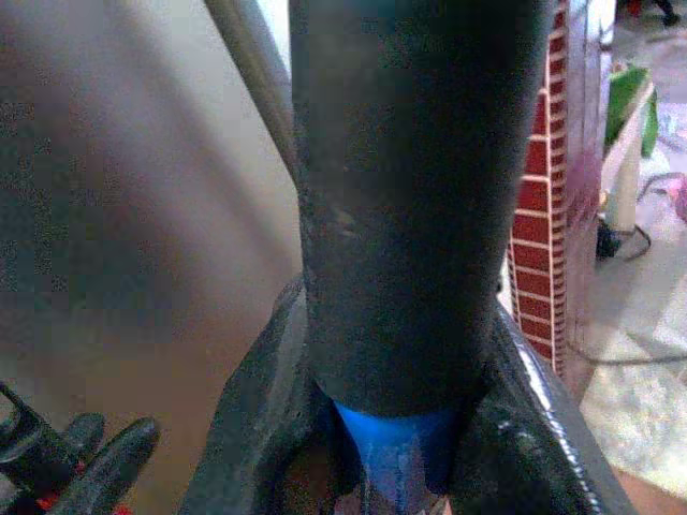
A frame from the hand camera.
Q1. At what distance from the camera does pixel [668, 166] appear? Answer in inches. A rough figure will do.
A1. about 44 inches

Q2. At what distance from the camera does pixel [668, 151] appear? Answer in inches. A rough figure will do.
A2. about 45 inches

Q3. At what distance from the camera does pixel [545, 217] appear? Answer in inches. A rough figure will do.
A3. about 18 inches

Q4. At what distance from the camera does pixel [414, 376] appear? Answer in inches. A rough figure will do.
A4. about 2 inches

Q5. At what distance from the camera does pixel [126, 457] appear? Answer in inches. A rough figure will do.
A5. about 9 inches

Q6. How long would a straight line from pixel [668, 151] to pixel [126, 457] be? Answer in inches. A rough figure will do.
A6. about 55 inches

